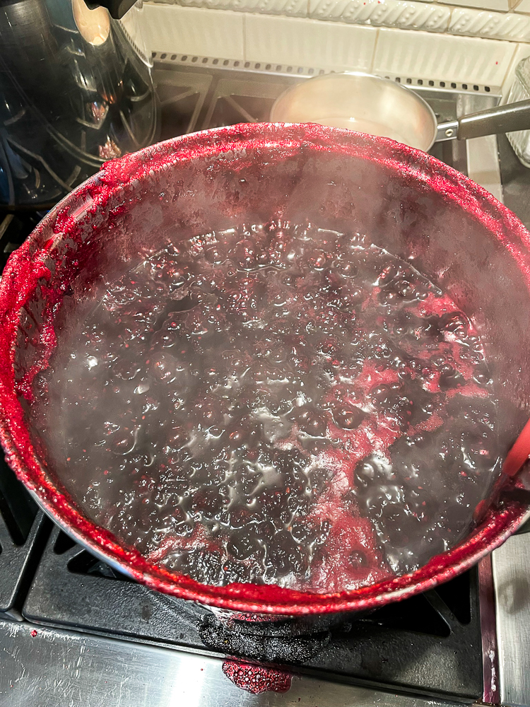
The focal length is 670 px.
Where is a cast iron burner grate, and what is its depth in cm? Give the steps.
Position in the image: (340, 652)
Opposite edges: (30, 592), (478, 655)
Size in the image = √((478 - 30)² + (655 - 592)²) = 452 px
Real size ≈ 30.0 cm
Distance = focal length · real size / size in the image = 670 · 30.0 / 452 = 44.5 cm
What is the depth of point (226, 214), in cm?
56.5
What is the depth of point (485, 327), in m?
0.529
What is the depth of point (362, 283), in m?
0.549
